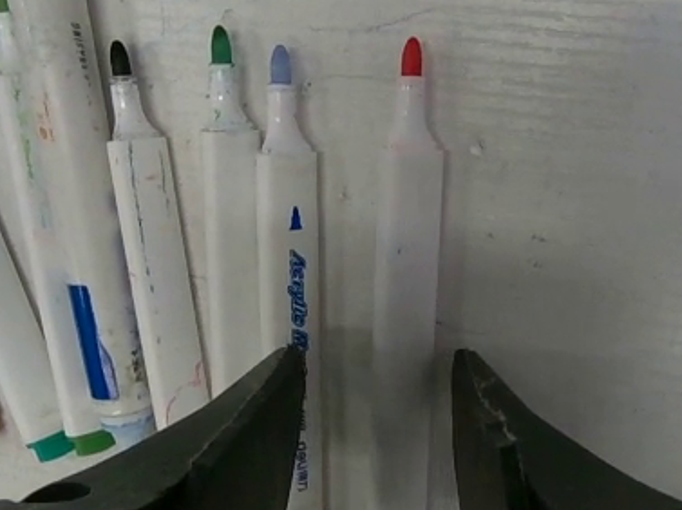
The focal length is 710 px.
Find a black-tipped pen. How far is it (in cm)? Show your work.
Location: (149, 270)
Edges: (123, 237), (180, 228)
Size in the image = sqrt((180 - 123)^2 + (237 - 228)^2) = 58 px
True size: about 1.2 cm
Distance from the camera = focal length * true size / size in the image = 710 * 1.2 / 58 = 14.7 cm
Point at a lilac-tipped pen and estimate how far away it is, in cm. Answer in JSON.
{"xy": [288, 299], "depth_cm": 15.1}
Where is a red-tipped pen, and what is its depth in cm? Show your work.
Location: (406, 261)
Edges: (375, 302), (436, 305)
Size in the image = sqrt((436 - 375)^2 + (305 - 302)^2) = 61 px
True size: about 1.3 cm
Distance from the camera = focal length * true size / size in the image = 710 * 1.3 / 61 = 15.1 cm
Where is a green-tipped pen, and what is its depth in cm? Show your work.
Location: (228, 245)
Edges: (206, 210), (256, 210)
Size in the image = 256 - 206 = 50 px
True size: about 1.1 cm
Distance from the camera = focal length * true size / size in the image = 710 * 1.1 / 50 = 15.6 cm
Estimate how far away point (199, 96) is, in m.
0.15
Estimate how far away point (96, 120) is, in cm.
15.2
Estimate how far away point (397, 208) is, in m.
0.14
